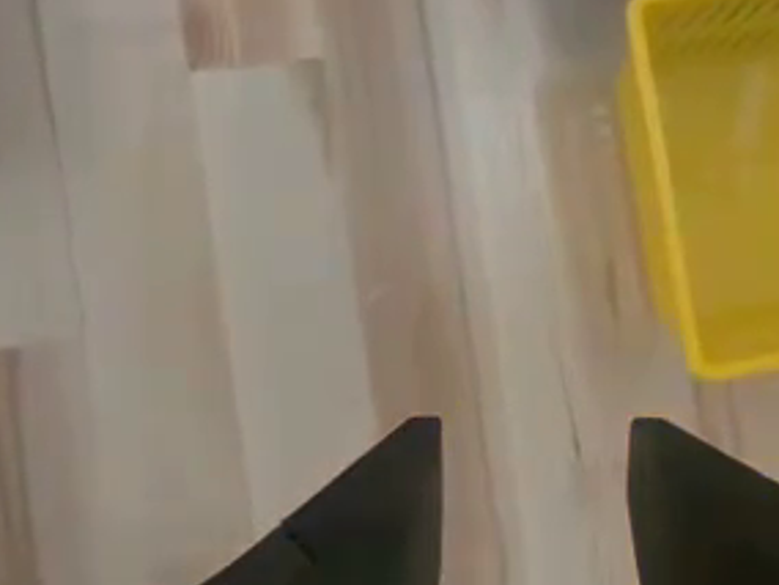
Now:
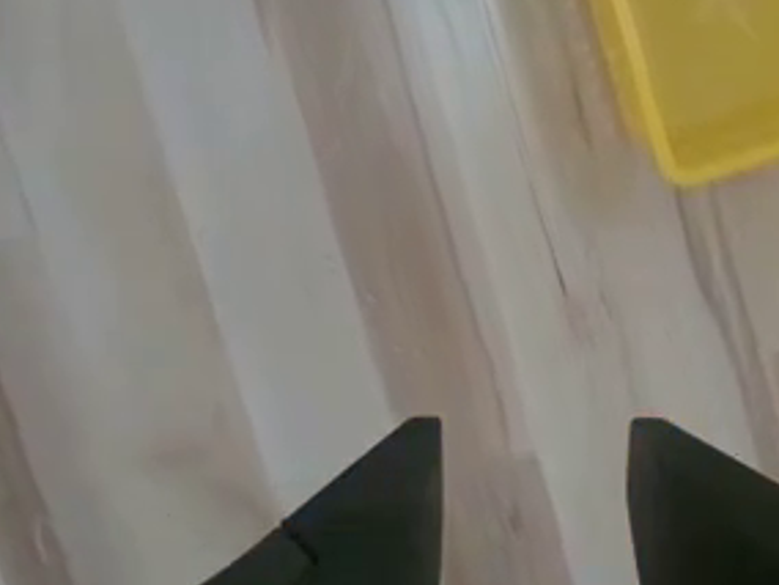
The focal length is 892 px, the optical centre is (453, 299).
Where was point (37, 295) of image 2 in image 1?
[75, 396]
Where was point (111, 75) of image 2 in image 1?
[181, 200]
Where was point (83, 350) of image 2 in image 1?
[110, 454]
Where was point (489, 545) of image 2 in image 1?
out of view
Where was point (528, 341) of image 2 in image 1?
[537, 499]
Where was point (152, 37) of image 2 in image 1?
[224, 169]
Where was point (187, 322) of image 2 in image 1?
[214, 440]
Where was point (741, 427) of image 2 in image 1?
out of view
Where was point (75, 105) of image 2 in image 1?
[143, 223]
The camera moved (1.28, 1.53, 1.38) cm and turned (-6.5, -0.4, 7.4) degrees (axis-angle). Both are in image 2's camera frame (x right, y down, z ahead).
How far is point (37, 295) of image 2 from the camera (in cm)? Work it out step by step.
Same point in image 1: (75, 396)
Lens distortion: small
Corrected for the turn = (75, 396) rotated by (6.5, 0.4, -7.4) degrees = (95, 341)
Disparity in x = 95 - 37 = 58 px
Pixels from centre = 95 - 453 = -358 px
Depth = (focal length · move right - pixels from centre · move ahead) / disparity = (892 · 1.28 - (-358) · 1.38) / 58 = (1141.76 - (-494.04)) / 58 = 1635.8 / 58 = 28.2 cm
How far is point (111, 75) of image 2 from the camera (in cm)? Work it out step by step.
Same point in image 1: (181, 200)
Lens distortion: small
Corrected for the turn = (181, 200) rotated by (6.5, 0.4, -7.4) degrees = (166, 133)
Disparity in y = 133 - 75 = 58 px
Pixels from centre = 133 - 299 = -166 px
Depth = (focal length · move down - pixels from centre · move ahead) / disparity = (892 · 1.53 - (-166) · 1.38) / 58 = (1364.76 - (-229.08)) / 58 = 1593.84 / 58 = 27.5 cm
